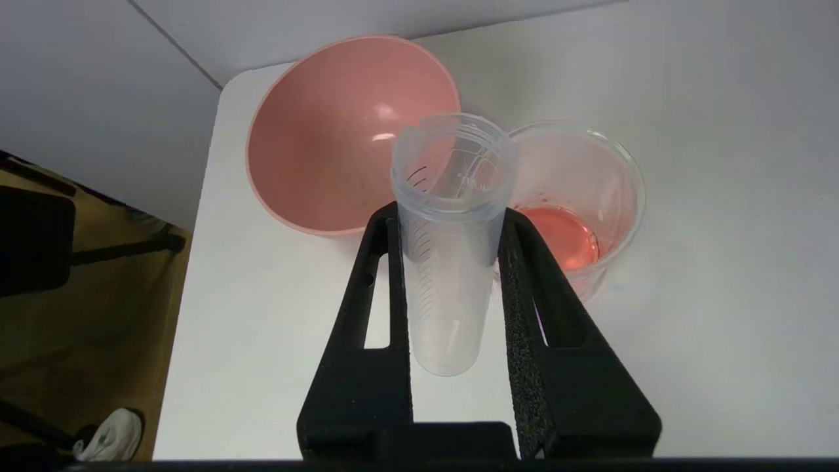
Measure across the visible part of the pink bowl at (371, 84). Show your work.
Actual span ~ 14.7 cm
Edge pixels: (276, 217), (408, 41)
Apparent span = sqrt((408 - 276)**2 + (217 - 41)**2) = 220 px
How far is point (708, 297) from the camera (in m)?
0.261
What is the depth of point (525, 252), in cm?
10.8
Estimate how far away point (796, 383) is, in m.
0.237
